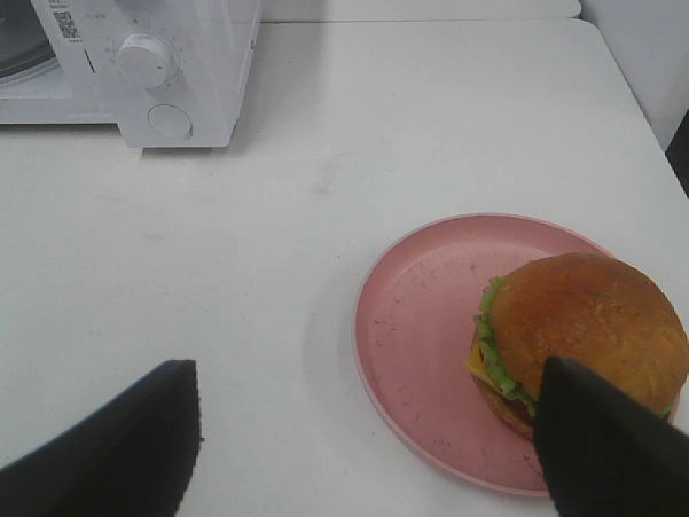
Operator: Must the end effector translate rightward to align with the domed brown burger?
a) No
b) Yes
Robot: b
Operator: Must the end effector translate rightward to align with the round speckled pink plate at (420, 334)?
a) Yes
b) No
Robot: a
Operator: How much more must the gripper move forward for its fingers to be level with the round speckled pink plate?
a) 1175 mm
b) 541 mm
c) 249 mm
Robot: c
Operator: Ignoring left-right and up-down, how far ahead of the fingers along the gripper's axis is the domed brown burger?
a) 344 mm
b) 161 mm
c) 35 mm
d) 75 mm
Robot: b
